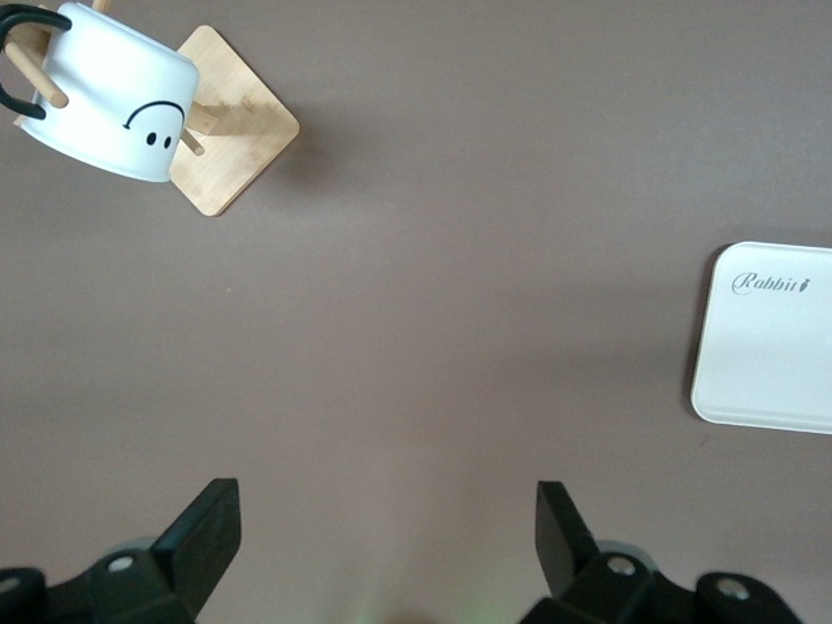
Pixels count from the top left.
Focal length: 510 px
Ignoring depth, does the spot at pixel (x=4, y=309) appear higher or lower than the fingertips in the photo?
Higher.
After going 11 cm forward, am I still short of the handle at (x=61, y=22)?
Yes.
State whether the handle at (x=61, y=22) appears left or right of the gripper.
Left.
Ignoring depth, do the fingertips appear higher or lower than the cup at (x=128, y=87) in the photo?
Lower.
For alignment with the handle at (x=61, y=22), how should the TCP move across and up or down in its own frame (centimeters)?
19.9 cm to the left, 22.2 cm up.
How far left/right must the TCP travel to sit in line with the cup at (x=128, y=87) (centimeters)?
17.1 cm to the left.
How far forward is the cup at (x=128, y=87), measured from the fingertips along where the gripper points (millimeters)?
161 mm.
